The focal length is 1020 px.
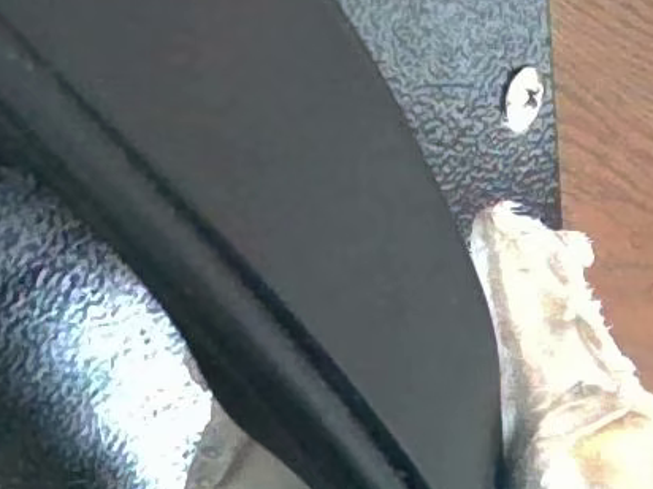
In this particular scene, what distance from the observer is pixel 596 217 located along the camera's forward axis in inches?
21.84

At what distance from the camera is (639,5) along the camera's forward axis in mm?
522

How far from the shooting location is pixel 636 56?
1.749 feet

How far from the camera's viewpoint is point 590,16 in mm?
504
